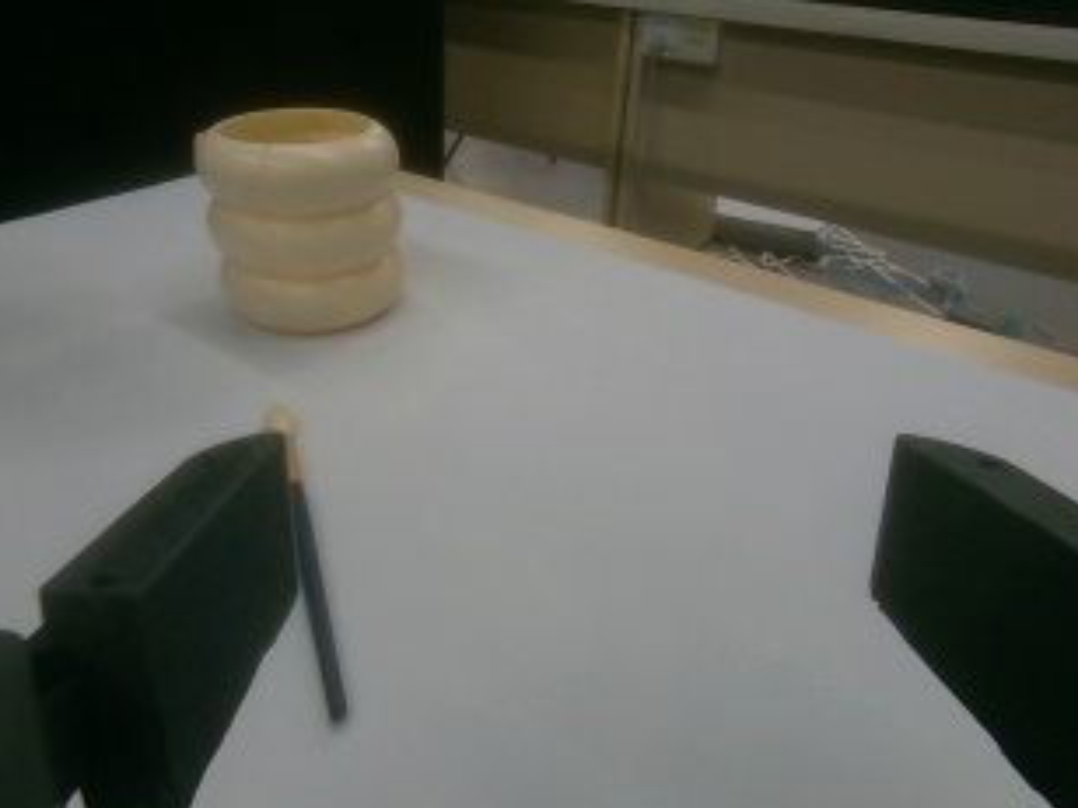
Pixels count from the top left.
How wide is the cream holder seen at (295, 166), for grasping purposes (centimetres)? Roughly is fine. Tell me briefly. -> The span of the cream holder seen at (295, 166) from edge to edge is 10 cm.
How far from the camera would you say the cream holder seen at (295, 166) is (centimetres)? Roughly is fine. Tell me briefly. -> The estimated depth of the cream holder seen at (295, 166) from the camera is 36 cm.
